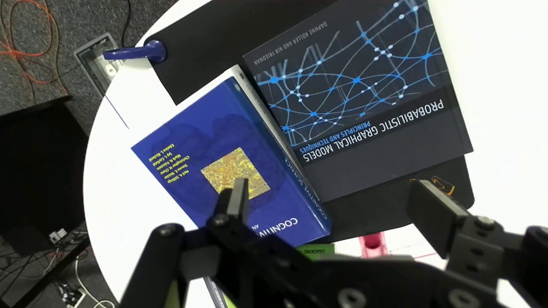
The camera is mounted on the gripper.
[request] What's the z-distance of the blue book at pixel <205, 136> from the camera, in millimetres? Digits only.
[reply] 394
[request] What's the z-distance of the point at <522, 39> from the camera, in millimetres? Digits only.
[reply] 352
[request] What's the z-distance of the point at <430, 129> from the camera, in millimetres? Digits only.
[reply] 366
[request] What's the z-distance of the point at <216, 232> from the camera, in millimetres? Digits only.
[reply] 107
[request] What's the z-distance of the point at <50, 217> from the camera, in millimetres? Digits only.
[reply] 1173
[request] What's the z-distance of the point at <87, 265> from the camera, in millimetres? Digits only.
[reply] 1714
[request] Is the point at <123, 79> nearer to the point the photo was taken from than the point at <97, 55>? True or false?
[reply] True
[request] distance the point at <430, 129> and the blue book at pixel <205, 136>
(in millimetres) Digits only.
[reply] 289
